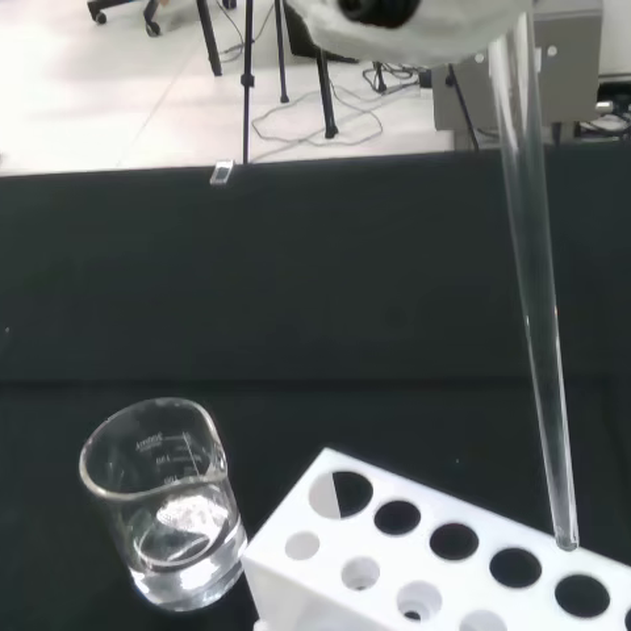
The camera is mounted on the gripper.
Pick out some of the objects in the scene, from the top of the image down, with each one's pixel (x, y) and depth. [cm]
- gray metal box: [567, 32]; 212.6 cm
- black tripod: [247, 78]; 188.6 cm
- glass beaker: [157, 469]; 45.5 cm

